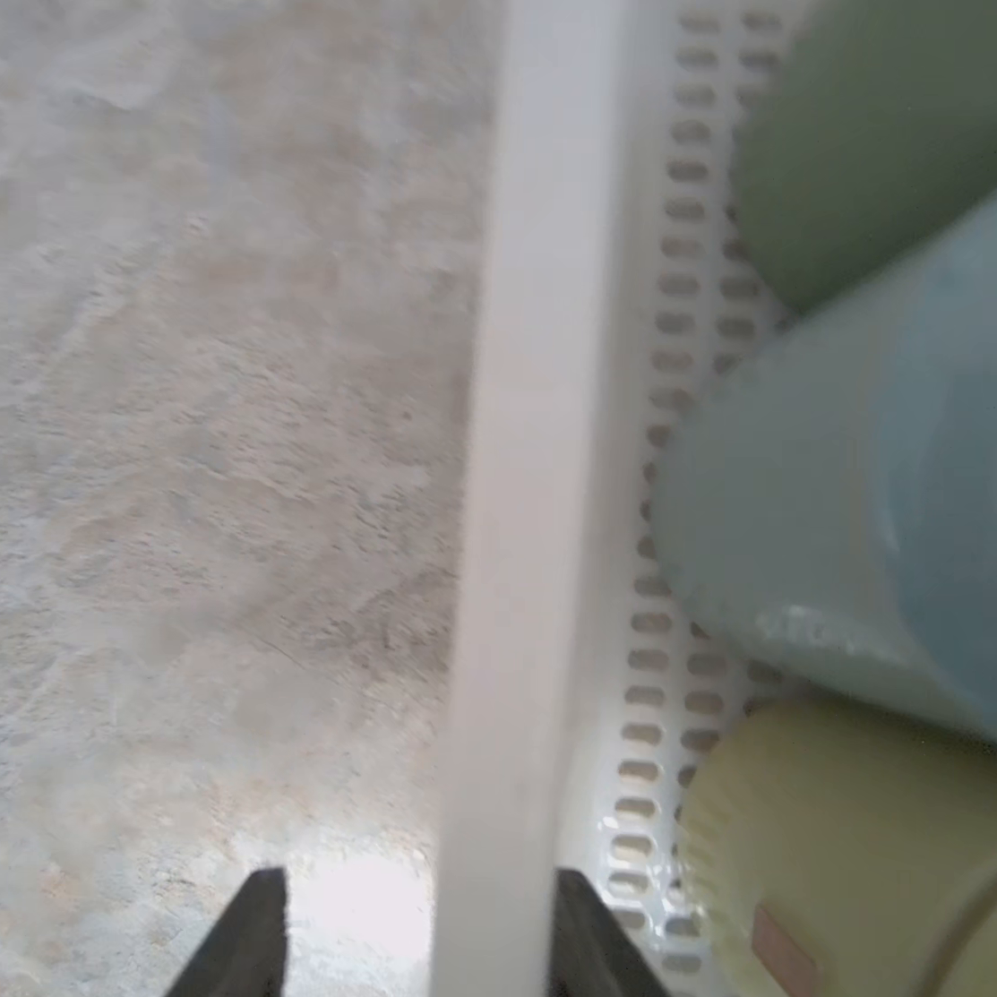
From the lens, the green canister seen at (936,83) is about 9.4 centimetres away.
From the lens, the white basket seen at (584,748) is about 14.4 centimetres away.
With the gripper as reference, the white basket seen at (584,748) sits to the right.
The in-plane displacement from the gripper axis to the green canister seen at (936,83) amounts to 8.0 centimetres right and 10.6 centimetres up.
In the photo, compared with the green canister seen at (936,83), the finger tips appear lower.
